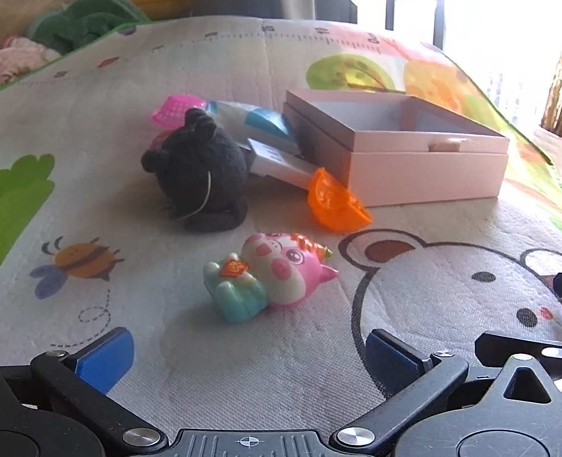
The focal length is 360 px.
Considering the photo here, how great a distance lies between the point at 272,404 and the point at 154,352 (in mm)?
66

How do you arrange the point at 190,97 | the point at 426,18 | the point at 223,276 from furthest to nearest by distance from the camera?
the point at 426,18 → the point at 190,97 → the point at 223,276

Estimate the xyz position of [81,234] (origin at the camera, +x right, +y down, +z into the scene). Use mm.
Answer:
(-160, 4, 262)

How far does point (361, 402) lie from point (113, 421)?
0.119m

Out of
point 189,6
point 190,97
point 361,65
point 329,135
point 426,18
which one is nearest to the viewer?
point 329,135

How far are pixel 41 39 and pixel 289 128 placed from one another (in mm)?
847

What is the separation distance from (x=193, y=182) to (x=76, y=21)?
0.905 m

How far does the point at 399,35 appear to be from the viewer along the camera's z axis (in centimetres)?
66.6

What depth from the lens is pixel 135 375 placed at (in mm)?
155

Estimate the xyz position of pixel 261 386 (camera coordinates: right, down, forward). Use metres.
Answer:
(-0.008, 0.072, 0.155)

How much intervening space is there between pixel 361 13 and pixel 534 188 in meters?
3.593

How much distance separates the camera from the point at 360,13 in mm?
3314

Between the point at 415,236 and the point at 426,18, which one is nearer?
the point at 415,236

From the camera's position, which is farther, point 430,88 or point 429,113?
point 430,88

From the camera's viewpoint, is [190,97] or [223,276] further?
[190,97]

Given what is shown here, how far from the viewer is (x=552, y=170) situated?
1.843 feet

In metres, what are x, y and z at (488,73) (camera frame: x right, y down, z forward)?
(1.519, -1.118, 2.142)

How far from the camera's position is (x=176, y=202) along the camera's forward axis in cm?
26.9

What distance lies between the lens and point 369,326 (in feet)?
0.628

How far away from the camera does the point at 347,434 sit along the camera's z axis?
0.062 m

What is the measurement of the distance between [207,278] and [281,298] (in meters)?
0.041

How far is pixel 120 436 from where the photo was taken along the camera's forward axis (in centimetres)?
5.6

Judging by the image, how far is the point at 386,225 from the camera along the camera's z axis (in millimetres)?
292
